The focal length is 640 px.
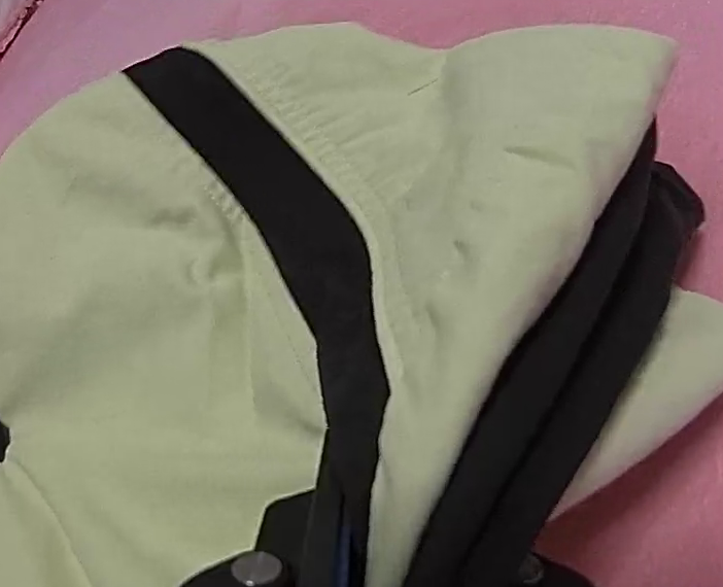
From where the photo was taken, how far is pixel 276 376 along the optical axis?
0.169m

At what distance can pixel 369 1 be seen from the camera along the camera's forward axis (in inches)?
12.83

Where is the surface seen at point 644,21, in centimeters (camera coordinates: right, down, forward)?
(11.2, -10.8, 21.8)

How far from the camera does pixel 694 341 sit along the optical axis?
0.398 ft

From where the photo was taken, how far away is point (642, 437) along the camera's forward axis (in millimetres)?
113

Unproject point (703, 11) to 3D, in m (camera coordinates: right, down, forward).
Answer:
(0.134, -0.110, 0.204)

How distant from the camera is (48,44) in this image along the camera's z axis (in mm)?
670

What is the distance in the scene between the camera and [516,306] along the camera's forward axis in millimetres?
105

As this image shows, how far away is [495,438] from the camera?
0.312 feet

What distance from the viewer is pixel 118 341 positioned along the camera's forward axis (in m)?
0.196

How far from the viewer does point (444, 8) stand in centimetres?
28.6

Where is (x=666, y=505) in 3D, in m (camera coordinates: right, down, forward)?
(0.070, 0.050, 0.129)
